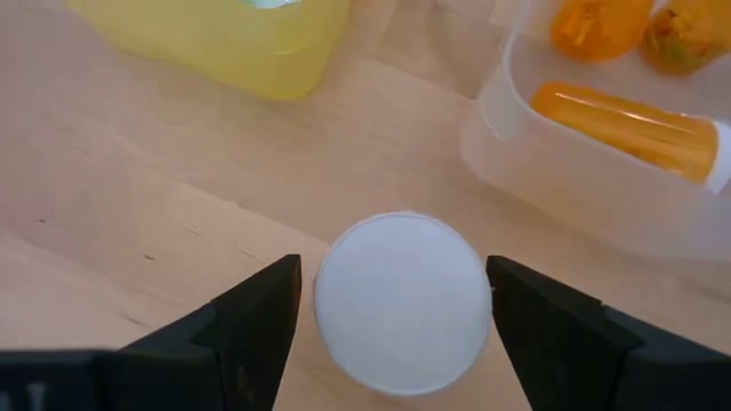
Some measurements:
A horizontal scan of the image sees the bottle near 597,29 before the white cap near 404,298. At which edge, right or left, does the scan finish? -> left
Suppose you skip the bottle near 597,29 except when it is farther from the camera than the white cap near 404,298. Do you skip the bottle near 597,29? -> no
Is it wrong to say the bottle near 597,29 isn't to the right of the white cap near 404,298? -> yes
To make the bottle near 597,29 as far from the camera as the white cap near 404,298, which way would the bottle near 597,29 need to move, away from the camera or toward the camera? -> toward the camera
